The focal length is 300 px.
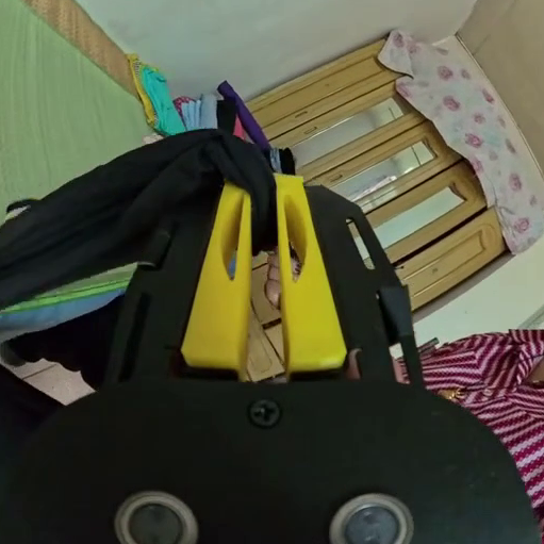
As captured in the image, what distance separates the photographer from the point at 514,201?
2.309 m

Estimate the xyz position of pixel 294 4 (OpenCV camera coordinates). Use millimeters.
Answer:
(191, -1984, 1630)

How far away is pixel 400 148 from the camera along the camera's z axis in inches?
103.22

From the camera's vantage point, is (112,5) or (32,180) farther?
(112,5)

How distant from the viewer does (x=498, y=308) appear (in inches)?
100.85

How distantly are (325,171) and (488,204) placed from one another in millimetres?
1655

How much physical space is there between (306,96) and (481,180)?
190.2 cm

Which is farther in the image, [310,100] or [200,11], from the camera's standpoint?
[310,100]

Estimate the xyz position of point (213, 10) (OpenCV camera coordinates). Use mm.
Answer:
(-406, -1738, 1457)

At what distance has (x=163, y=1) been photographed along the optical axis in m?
1.238

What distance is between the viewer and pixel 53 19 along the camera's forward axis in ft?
2.679

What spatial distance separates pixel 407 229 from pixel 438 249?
0.370m

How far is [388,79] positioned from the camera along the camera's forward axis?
2.407 m

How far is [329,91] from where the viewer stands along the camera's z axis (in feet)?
8.284

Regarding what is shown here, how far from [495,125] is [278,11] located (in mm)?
2398

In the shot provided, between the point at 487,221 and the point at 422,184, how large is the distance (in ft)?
2.505

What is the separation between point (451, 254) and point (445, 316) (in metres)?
0.594

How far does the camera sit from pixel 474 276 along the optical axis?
104.42 inches

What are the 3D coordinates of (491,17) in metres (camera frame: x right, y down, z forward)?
(2.660, -2.687, 1.998)

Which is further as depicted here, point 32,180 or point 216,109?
point 216,109

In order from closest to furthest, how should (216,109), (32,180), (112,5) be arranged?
1. (32,180)
2. (112,5)
3. (216,109)

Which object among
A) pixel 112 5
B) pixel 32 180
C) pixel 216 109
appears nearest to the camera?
pixel 32 180

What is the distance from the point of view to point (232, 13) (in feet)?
5.053
